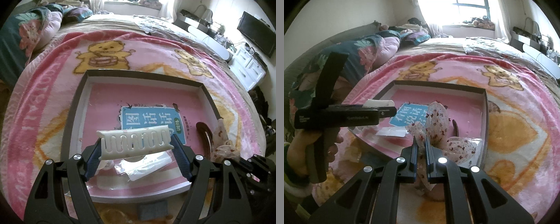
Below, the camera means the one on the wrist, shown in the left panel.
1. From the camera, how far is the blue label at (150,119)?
8 inches from the camera.
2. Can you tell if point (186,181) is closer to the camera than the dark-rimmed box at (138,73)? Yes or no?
yes
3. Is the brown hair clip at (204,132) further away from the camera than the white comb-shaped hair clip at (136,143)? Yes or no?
yes
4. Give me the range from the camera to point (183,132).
Depth: 8 inches.
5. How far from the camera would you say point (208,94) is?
Close to 9 inches.
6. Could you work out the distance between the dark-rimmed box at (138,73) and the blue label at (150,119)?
roughly 4 inches
